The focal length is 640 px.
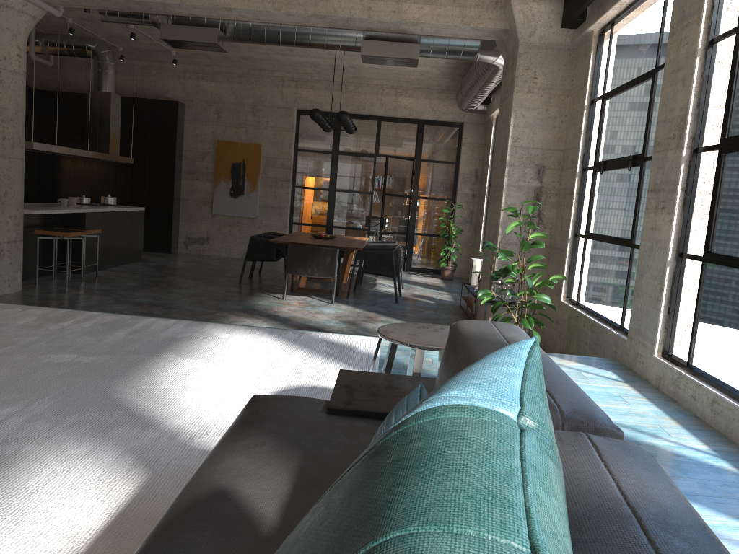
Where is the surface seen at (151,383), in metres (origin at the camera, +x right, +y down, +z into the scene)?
(-1.06, 0.52, 3.12)

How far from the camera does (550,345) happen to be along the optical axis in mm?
6440

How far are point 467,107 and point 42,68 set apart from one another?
28.2 ft

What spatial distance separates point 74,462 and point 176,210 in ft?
37.2

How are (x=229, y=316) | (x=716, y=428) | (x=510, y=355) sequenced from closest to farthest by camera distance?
(x=510, y=355), (x=716, y=428), (x=229, y=316)

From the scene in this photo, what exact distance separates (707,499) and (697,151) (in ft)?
7.28

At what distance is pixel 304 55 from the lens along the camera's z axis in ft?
36.4

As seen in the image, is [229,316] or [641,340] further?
[229,316]

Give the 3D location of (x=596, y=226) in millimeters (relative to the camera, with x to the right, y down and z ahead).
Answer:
(1966, -441, 5543)

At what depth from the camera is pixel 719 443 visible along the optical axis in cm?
297

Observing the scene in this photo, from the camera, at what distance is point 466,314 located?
8575 millimetres

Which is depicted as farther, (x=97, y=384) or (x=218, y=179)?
(x=218, y=179)

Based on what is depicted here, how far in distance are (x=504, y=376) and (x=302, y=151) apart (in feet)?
42.2

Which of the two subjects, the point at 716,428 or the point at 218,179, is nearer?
the point at 716,428

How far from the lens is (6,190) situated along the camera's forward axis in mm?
7209

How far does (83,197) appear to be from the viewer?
34.0 ft

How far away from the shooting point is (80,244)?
922 cm

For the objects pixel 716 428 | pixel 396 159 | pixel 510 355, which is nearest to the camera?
pixel 510 355

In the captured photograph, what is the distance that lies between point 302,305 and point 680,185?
17.4 feet

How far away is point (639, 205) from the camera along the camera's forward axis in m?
4.61

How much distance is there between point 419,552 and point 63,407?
2.67 metres

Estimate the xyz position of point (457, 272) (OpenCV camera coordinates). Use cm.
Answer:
(180, -10, 1313)

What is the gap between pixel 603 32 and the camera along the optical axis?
5.83 meters
